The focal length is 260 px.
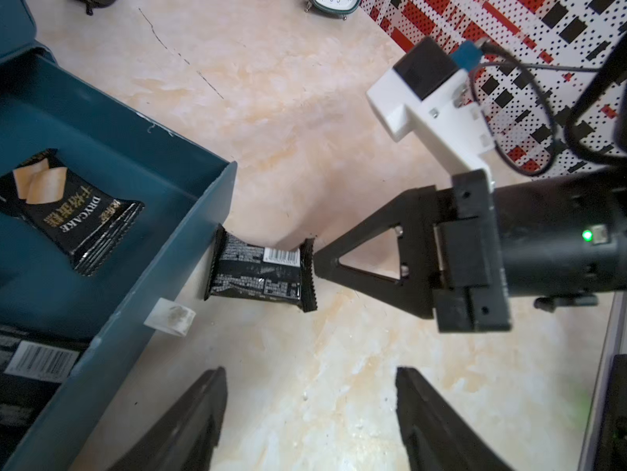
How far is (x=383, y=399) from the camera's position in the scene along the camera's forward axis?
0.671ft

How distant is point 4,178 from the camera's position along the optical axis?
15.9cm

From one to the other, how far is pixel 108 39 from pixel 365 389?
0.387 meters

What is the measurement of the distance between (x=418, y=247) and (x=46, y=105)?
10.86 inches

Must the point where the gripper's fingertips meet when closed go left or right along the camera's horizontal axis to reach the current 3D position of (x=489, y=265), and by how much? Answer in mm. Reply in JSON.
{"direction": "right", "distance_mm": 75}

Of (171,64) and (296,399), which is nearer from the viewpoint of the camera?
(296,399)

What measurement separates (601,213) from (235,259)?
0.202m

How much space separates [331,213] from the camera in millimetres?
261

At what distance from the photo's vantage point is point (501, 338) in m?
0.264

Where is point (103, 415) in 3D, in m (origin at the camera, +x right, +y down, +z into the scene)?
(-0.120, 0.096, 0.150)

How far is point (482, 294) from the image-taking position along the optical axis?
4.46 inches

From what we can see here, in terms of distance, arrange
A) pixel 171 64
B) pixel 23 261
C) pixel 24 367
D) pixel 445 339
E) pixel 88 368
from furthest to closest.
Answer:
pixel 171 64 → pixel 445 339 → pixel 23 261 → pixel 24 367 → pixel 88 368

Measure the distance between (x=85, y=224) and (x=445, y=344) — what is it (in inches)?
11.51

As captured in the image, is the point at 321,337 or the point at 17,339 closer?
the point at 17,339

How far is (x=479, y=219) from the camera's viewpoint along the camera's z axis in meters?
0.114

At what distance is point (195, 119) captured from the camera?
25.5 cm

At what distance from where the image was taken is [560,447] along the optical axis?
0.236 m

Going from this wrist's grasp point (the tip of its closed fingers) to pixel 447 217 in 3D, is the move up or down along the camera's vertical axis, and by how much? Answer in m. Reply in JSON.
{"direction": "up", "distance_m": 0.058}

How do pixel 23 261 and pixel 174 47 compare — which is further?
pixel 174 47

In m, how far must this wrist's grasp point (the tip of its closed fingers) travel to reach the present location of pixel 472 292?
0.077

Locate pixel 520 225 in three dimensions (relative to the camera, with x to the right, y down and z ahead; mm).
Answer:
(97, -4, 125)

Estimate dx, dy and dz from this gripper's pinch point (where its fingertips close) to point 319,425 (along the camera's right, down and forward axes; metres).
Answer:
(0.006, 0.073, 0.088)

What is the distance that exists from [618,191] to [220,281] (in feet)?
0.720

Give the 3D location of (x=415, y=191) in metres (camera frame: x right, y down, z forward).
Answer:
(0.057, -0.023, 0.147)

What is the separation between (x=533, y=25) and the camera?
379mm

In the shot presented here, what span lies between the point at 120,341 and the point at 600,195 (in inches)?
9.03

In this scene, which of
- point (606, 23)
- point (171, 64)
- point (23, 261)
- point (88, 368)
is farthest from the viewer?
point (606, 23)
